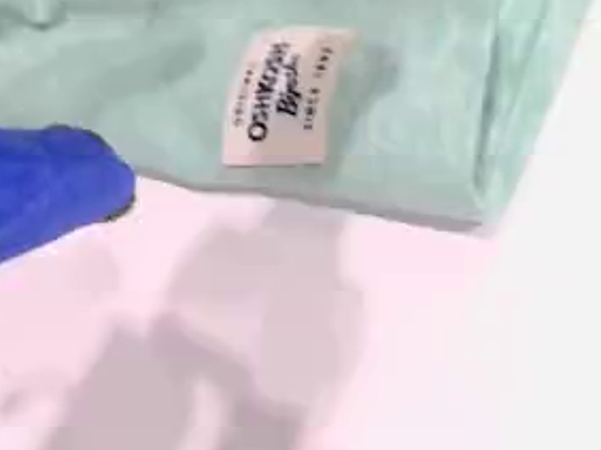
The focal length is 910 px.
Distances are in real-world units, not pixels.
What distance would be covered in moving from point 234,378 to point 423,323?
35 mm

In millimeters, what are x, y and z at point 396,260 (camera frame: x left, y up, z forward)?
(-14, -6, 143)

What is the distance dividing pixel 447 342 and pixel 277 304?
1.12 inches

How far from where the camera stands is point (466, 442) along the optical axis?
0.138 metres

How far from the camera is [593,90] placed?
13.0 cm

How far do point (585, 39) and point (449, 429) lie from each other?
6.4 cm

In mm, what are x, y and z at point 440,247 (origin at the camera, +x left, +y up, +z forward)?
(-21, -4, 140)

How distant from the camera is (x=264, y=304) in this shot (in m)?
0.153

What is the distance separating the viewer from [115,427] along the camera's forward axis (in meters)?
0.169

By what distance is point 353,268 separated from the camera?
0.146 m

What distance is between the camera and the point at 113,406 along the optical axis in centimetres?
16.9

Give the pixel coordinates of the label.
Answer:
(287,100)

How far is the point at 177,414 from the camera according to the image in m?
0.162

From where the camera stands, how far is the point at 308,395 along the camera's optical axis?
0.491 ft
